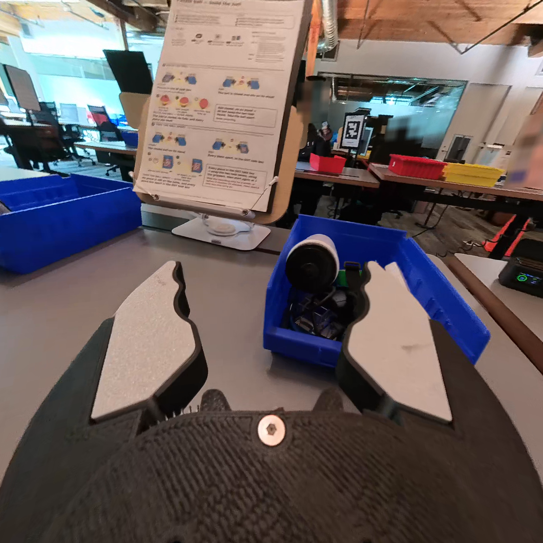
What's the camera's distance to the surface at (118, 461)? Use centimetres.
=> 4.5 centimetres
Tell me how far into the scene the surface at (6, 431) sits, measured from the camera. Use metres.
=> 0.196 metres
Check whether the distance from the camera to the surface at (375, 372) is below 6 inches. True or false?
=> true
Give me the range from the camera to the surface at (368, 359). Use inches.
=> 2.7 inches
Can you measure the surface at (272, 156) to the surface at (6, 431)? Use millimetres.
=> 499 millimetres
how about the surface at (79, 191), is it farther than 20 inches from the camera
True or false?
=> true
